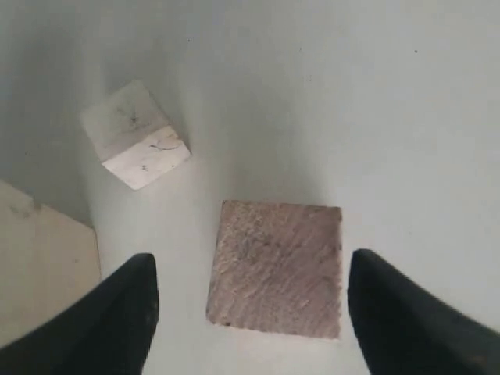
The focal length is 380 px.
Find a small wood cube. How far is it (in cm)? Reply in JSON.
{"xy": [137, 144], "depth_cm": 20.4}
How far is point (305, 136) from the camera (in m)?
0.229
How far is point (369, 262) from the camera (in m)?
0.105
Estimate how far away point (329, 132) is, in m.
0.228
